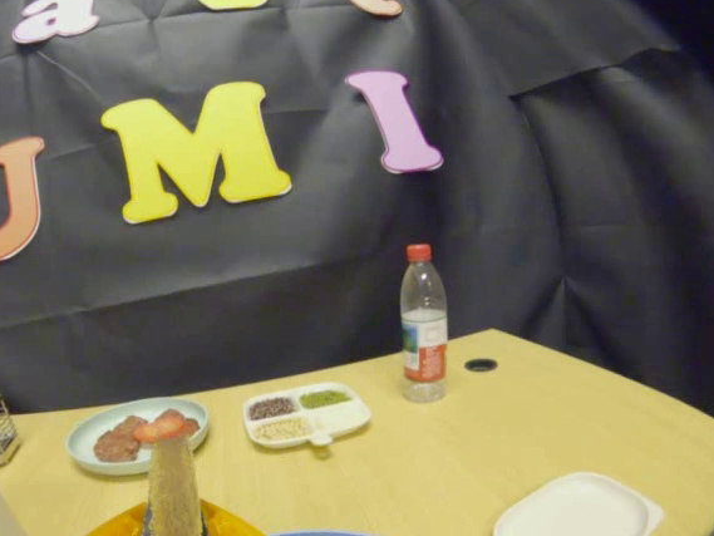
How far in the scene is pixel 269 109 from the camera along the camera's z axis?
841 mm

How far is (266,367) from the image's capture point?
80.8 centimetres

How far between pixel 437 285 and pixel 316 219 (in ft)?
1.296

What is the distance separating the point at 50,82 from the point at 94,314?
657 millimetres

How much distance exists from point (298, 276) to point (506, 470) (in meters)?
0.608

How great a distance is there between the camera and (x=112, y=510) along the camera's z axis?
10.95 inches

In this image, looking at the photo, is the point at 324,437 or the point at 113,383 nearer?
the point at 324,437

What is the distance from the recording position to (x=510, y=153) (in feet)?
3.307

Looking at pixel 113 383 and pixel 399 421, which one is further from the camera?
pixel 113 383

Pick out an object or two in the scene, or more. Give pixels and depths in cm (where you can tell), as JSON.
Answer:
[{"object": "table", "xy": [456, 453], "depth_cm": 39.3}, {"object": "square tray", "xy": [575, 531]}]

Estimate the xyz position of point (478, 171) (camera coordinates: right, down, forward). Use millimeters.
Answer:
(339, -285, 994)

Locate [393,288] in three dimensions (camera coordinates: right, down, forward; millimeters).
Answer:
(84, 49, 922)

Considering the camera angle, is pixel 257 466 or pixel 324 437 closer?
pixel 257 466

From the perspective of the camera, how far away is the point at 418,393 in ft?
1.785

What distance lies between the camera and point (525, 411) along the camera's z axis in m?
0.477

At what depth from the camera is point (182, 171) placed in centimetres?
76.5

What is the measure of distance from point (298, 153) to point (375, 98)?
0.279 m

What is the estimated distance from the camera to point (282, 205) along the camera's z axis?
2.749ft
